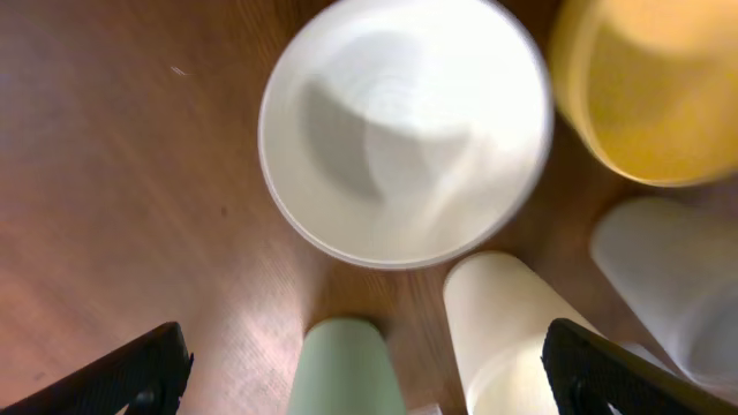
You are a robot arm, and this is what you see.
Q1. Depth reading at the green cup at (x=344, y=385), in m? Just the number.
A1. 0.200

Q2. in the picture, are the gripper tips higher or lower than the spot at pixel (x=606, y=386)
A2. higher

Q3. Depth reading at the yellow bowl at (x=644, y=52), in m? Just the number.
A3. 0.189

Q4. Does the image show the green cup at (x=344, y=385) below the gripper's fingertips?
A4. yes

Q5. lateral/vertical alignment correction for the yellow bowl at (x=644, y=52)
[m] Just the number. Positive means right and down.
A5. +0.140, -0.061

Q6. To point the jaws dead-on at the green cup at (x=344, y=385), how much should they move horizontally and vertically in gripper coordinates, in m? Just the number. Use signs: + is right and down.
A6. -0.013, +0.101

